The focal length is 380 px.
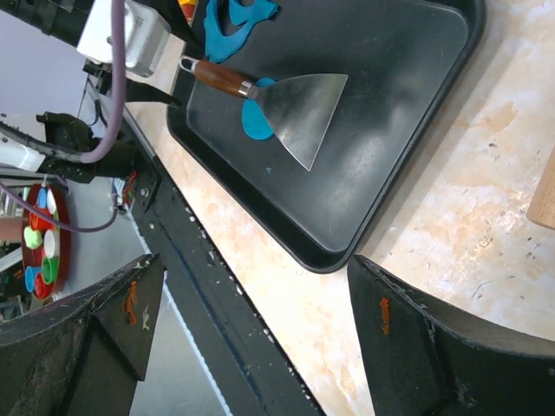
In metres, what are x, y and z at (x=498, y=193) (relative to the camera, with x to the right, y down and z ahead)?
(0.143, -0.009, 0.247)

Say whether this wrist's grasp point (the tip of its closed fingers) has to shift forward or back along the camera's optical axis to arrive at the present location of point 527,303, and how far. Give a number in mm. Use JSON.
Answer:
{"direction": "forward", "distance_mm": 86}

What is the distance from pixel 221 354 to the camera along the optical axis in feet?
1.450

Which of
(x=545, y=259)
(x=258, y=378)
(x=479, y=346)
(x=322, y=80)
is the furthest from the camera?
(x=258, y=378)

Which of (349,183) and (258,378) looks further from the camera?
(258,378)

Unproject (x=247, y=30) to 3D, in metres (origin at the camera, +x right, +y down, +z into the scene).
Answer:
(-0.034, -0.199, 0.419)

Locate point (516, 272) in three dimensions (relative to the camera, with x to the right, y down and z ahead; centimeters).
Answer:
(15.0, 4.1, 23.9)

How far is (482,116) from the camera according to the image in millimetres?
254

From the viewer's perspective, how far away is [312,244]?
1.148ft

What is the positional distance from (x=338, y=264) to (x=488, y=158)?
0.428 ft

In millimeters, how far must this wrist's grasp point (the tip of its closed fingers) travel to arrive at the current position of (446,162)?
185

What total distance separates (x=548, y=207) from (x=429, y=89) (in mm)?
122

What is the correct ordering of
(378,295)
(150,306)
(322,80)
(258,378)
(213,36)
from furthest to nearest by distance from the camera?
(213,36) → (258,378) → (322,80) → (150,306) → (378,295)

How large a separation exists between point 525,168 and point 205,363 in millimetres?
401

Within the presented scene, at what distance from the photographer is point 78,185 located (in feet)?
2.675

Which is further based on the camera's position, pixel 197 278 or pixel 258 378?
pixel 197 278

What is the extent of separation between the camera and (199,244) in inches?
19.09

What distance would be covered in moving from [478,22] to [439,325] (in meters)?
0.226

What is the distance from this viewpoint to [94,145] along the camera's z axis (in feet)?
1.831

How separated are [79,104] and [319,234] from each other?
720 millimetres

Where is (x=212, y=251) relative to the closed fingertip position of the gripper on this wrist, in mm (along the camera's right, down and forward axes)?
(-71, 33, 316)

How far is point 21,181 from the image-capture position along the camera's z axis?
2.719ft

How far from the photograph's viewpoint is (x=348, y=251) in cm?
29.6

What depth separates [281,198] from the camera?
384 mm

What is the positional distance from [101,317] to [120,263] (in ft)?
1.995

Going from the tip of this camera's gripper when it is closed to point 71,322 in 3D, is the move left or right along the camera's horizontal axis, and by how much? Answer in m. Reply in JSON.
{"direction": "left", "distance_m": 0.035}

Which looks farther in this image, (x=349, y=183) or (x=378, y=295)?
(x=349, y=183)
